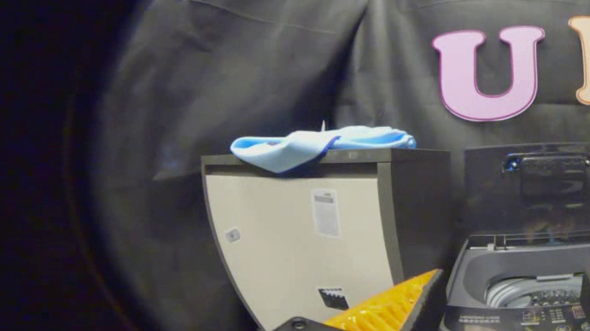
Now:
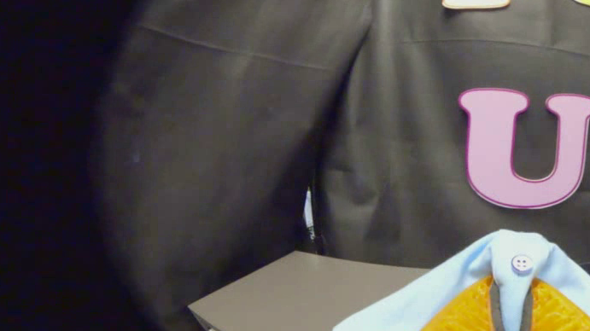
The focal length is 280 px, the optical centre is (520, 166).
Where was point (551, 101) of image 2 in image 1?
[502, 33]
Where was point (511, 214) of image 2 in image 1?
[479, 126]
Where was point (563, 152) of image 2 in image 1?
[517, 70]
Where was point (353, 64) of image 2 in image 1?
[356, 31]
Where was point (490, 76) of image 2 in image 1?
[455, 24]
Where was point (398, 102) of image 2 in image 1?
[389, 53]
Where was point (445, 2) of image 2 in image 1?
out of view
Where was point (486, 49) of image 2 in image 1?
[452, 7]
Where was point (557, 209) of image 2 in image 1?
[518, 120]
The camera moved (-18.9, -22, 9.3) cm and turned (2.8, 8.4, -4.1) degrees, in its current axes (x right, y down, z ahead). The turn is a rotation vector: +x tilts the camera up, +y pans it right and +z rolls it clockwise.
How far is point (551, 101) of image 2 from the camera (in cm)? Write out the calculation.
Match in image 1: (502, 33)
Lens distortion: too large to triangulate
Depth by eye ~ 62.1 cm
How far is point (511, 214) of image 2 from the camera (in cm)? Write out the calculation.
Match in image 1: (479, 126)
Lens distortion: too large to triangulate
Depth by eye ~ 62.9 cm
